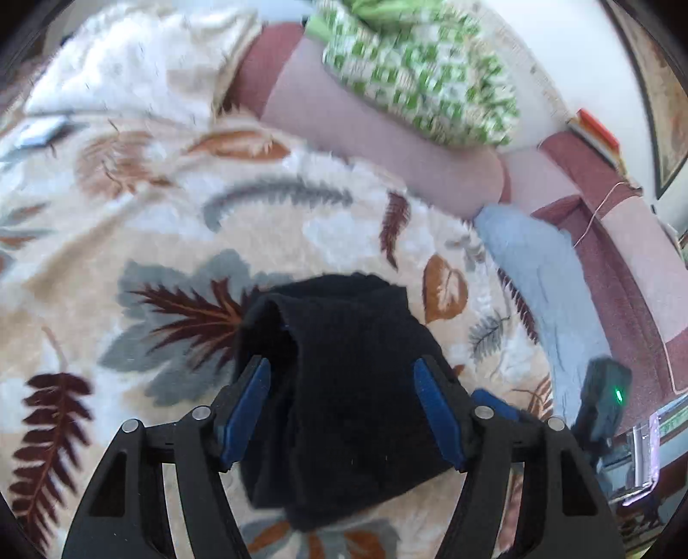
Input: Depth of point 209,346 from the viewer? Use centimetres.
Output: It's roughly 17.2 centimetres from the lens.
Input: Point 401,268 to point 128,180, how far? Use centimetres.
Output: It comes to 35.5 centimetres.
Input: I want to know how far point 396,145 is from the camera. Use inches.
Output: Estimated at 18.7 inches.
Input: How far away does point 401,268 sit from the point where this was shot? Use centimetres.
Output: It's 35.0 centimetres away.
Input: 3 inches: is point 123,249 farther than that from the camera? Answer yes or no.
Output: Yes.
